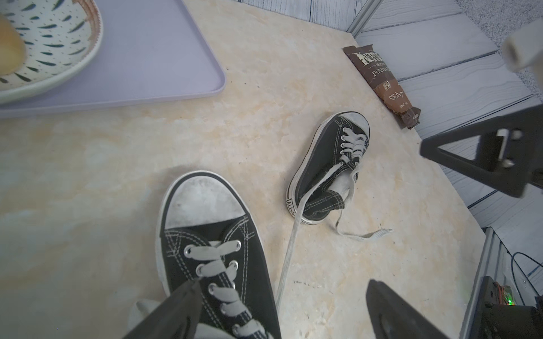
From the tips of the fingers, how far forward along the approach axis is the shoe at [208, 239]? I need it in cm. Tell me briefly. Close to 5.7 cm.
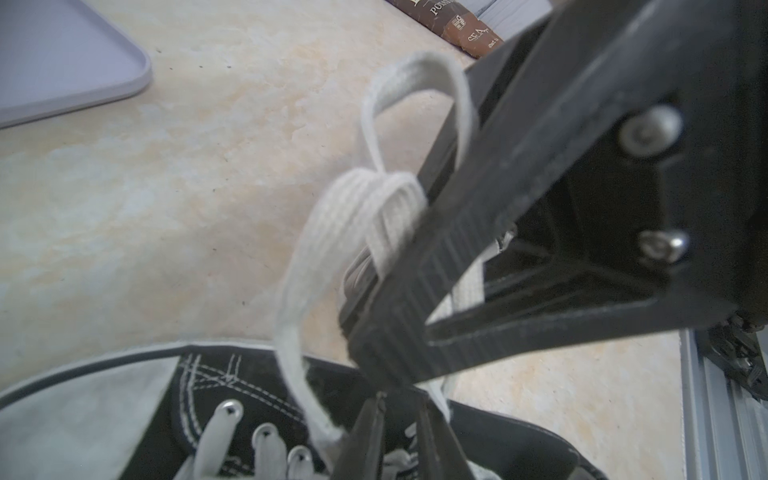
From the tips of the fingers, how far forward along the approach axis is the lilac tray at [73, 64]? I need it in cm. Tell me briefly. Close to 16.2 cm.
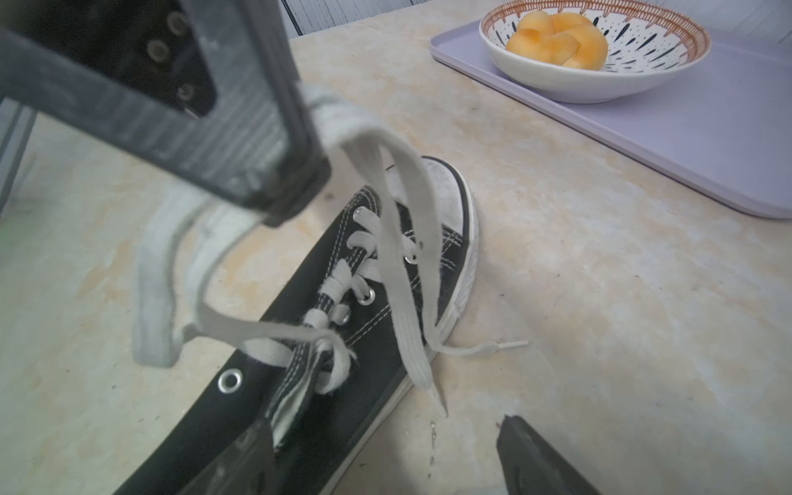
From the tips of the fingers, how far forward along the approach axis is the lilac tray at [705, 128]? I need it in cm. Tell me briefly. Close to 18.9 cm.
